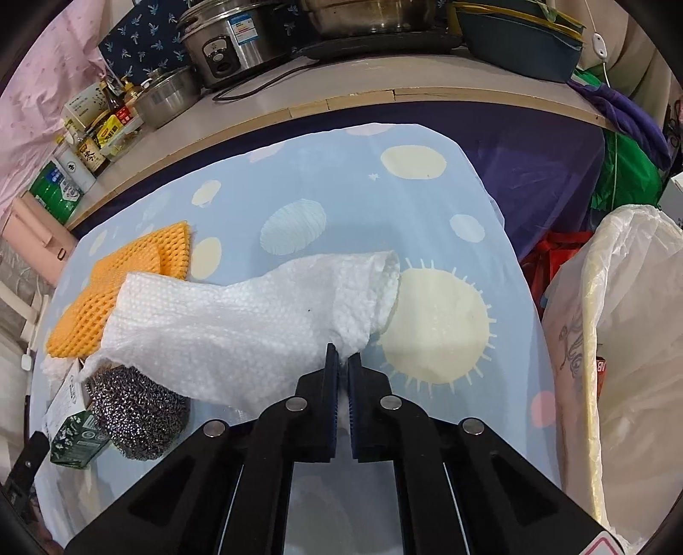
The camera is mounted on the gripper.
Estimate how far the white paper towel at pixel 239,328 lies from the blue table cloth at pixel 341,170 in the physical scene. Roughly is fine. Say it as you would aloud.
Fifteen centimetres.

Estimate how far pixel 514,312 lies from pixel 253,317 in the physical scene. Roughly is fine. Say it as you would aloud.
Fourteen centimetres.

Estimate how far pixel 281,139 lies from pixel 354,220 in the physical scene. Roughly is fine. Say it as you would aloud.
Eighteen centimetres.

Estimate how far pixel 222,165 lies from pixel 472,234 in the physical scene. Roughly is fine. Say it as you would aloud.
Twenty-six centimetres.

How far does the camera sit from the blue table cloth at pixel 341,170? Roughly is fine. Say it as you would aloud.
Twenty centimetres.

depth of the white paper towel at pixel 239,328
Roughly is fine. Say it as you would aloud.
Twelve centimetres.

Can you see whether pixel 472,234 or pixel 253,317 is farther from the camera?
Pixel 472,234.

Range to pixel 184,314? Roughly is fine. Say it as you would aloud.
Thirteen centimetres.

